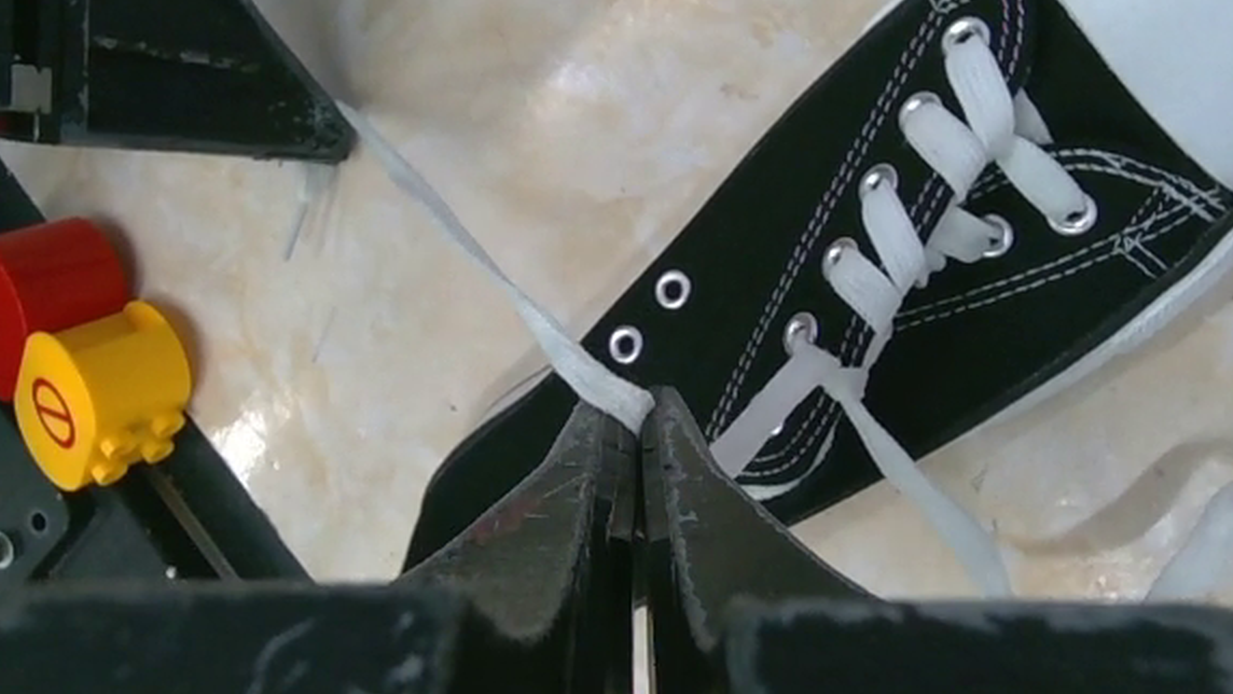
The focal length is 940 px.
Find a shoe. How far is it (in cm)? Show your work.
Pixel: (1046, 151)
Edges: (871, 26), (1172, 313)
Apparent size = √((1172 - 871)² + (313 - 26)²) = 416 px
Actual size ≈ 8.7 cm
Depth = focal length × actual size / apparent size = 940 × 8.7 / 416 = 19.7 cm
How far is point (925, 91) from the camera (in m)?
0.191
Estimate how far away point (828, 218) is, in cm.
20.0
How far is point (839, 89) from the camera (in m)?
0.206
